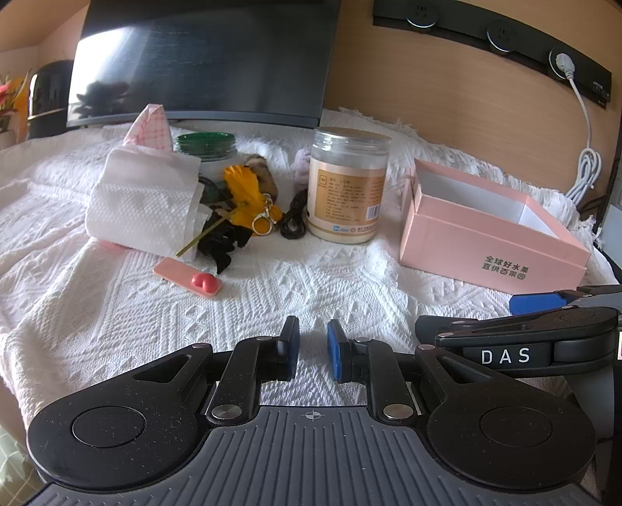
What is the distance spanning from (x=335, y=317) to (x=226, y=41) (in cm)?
47.0

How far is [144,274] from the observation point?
0.648ft

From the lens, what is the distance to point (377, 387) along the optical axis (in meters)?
0.071

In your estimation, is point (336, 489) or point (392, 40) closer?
point (336, 489)

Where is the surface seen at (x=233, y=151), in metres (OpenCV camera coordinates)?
(-0.085, -0.113, 0.291)

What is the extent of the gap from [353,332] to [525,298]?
0.154m

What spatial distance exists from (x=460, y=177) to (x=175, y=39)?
1.841 feet

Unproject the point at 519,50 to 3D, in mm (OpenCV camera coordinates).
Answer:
(361, -361, 311)

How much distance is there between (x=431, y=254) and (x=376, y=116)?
1.151ft

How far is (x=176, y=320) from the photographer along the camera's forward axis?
0.544 feet

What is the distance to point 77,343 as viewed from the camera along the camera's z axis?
0.128 m

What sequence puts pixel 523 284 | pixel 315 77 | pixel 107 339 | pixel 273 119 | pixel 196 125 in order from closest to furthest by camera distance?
pixel 107 339, pixel 523 284, pixel 315 77, pixel 273 119, pixel 196 125

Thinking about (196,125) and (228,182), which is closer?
(228,182)

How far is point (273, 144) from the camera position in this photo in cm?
46.7

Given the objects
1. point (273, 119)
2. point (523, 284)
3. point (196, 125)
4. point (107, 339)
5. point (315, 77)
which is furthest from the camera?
point (196, 125)

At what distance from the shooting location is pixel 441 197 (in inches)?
15.51

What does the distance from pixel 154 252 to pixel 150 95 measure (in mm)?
448

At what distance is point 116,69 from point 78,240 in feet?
1.690

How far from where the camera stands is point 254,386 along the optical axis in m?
0.071

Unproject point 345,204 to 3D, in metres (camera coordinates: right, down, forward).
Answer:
(0.029, -0.047, 0.260)

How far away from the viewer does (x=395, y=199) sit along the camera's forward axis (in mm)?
401

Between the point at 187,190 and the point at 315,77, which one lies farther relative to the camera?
the point at 315,77

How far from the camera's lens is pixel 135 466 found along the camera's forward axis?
37mm
